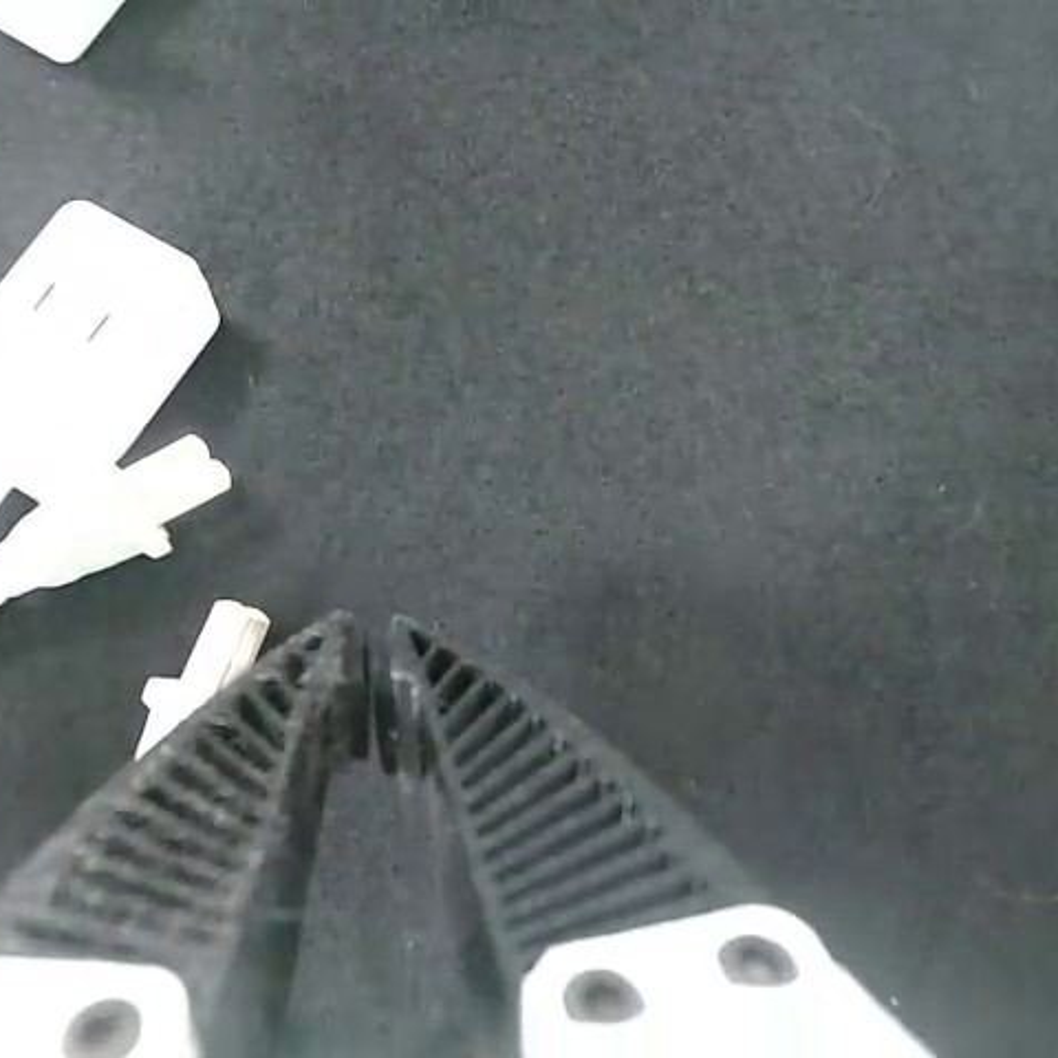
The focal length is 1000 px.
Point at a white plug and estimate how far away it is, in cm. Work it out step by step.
Location: (104, 523)
Endpoints: (59, 497), (90, 573)
Size in pixels = sqrt((90 - 59)**2 + (573 - 497)**2) = 82 px
True size ~ 1.4 cm
Distance = focal length * true size / size in pixels = 1000 * 1.4 / 82 = 17.1 cm
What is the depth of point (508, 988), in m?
0.08
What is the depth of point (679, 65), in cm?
19.7
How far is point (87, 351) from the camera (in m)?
0.17
